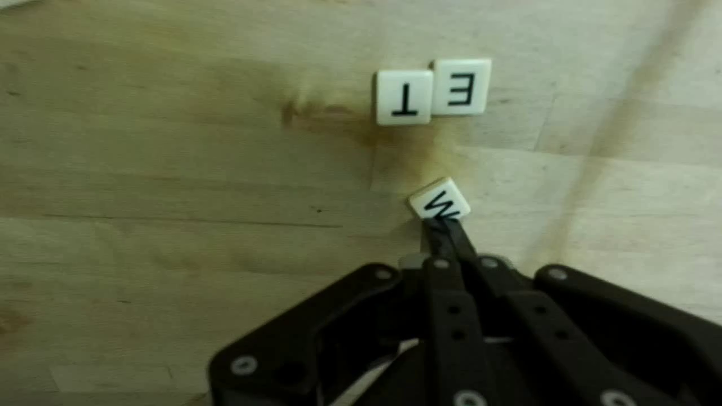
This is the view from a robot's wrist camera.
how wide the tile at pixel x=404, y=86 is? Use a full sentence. The tile at pixel x=404, y=86 measures 1.9cm across.
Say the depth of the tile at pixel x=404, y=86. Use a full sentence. The camera is separated from the tile at pixel x=404, y=86 by 13.7cm.
